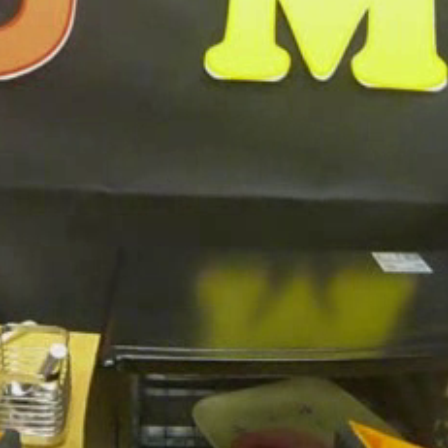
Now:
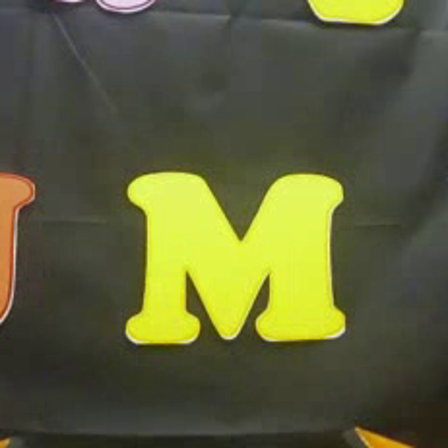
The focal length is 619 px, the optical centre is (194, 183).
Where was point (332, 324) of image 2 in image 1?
[434, 75]
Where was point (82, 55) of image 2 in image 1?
out of view
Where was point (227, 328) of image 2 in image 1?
[321, 67]
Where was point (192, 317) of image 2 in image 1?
[282, 50]
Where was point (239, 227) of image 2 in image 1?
out of view
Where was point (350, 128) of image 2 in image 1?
out of view
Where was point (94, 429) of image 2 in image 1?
[161, 188]
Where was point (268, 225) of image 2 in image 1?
out of view
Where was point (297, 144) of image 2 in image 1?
out of view
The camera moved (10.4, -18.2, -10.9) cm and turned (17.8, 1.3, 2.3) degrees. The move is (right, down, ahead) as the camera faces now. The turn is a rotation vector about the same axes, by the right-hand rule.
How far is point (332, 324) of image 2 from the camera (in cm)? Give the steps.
In image 1: (434, 75)
Lens distortion: too large to triangulate
Depth ≈ 99.6 cm
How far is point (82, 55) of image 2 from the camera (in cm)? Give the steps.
In image 1: out of view, so can't triangulate
Depth ≈ 101.8 cm
